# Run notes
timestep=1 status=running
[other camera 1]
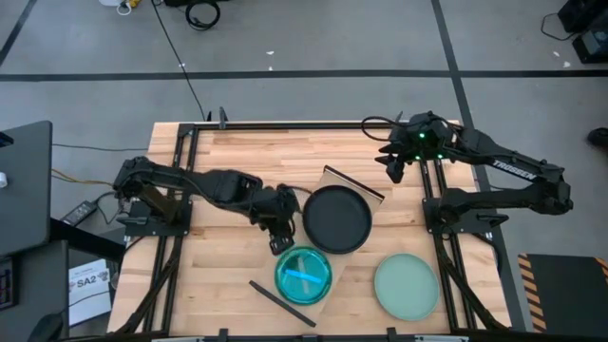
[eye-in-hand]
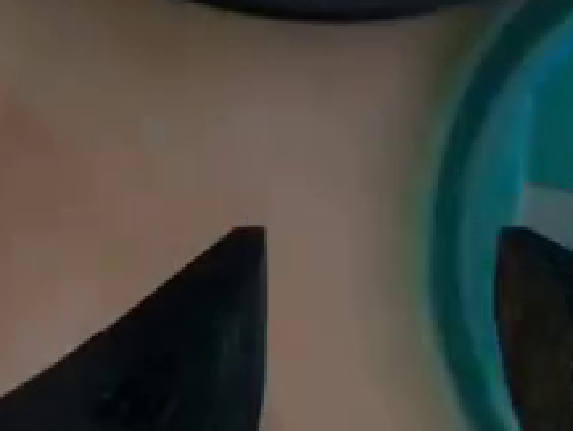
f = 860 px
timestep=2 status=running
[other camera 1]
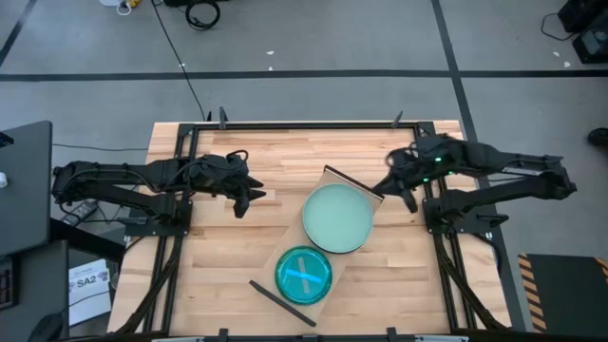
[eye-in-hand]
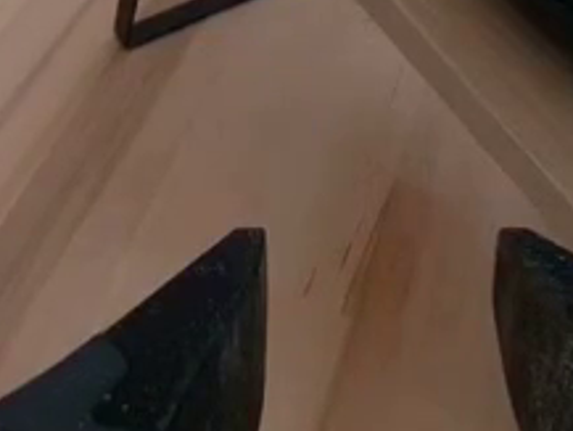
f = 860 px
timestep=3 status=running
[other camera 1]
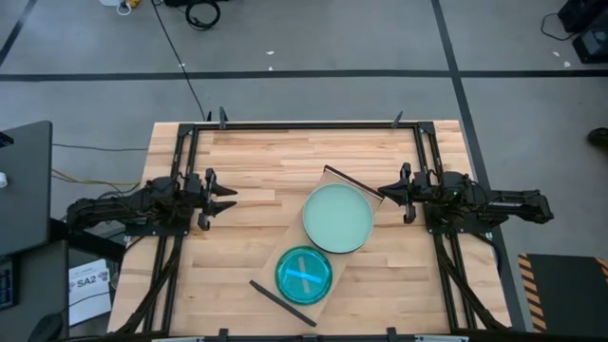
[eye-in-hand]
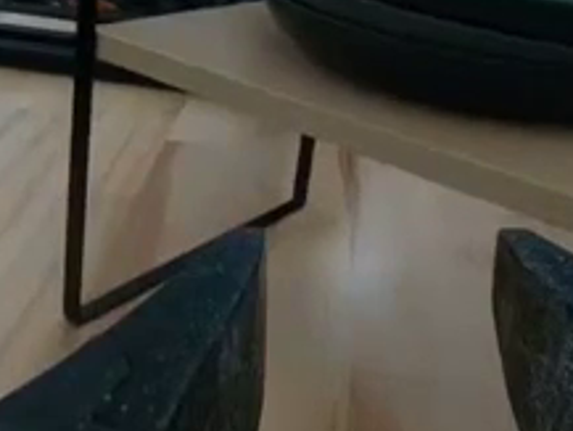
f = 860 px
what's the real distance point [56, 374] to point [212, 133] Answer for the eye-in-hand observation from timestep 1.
The real-world distance between point [56, 374] and point [212, 133] is approximately 12.3 cm.
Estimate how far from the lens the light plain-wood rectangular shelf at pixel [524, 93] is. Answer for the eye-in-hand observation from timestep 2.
The light plain-wood rectangular shelf at pixel [524, 93] has a depth from the camera of 23.6 cm.
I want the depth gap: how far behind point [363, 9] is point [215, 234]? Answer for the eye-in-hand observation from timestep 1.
Along the optical axis, point [215, 234] is offset behind point [363, 9] by 3.1 cm.
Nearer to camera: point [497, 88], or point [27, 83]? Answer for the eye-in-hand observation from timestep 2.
When point [497, 88] and point [27, 83] are compared by distance to the camera, the closer is point [497, 88].
